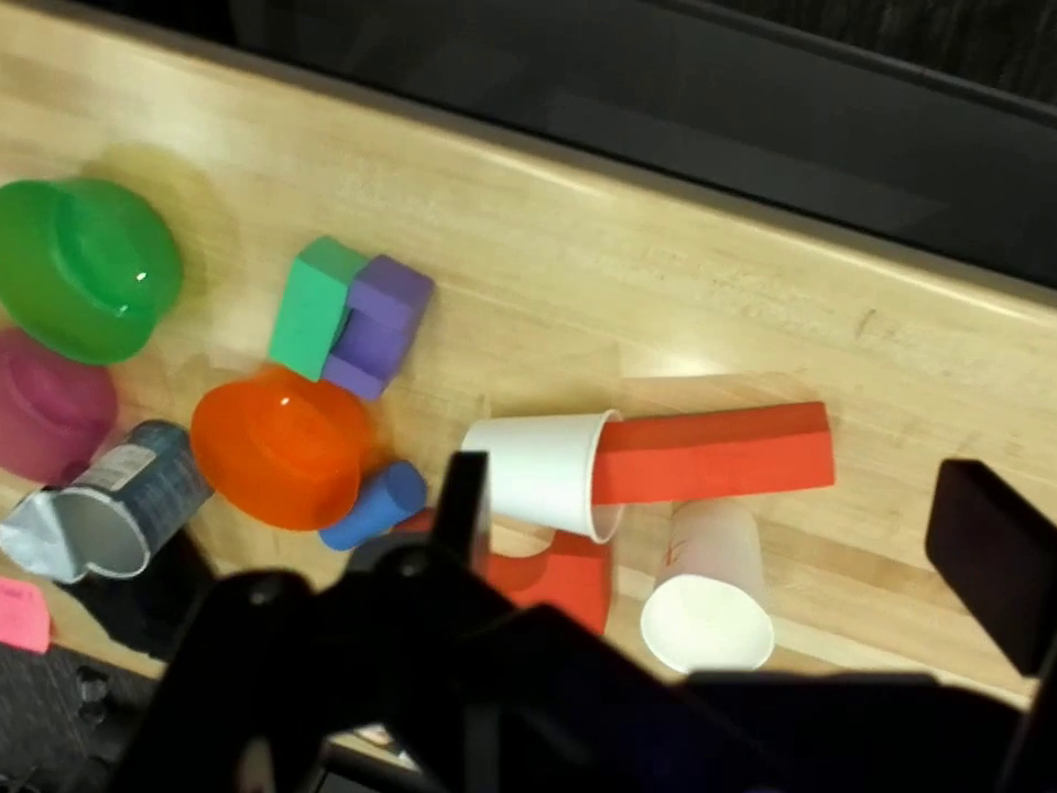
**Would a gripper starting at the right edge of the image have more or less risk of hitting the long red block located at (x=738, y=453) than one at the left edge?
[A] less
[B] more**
[B]

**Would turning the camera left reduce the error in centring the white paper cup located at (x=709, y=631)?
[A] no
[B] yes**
[A]

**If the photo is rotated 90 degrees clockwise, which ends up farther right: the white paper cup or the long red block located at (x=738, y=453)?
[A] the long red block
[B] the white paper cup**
[A]

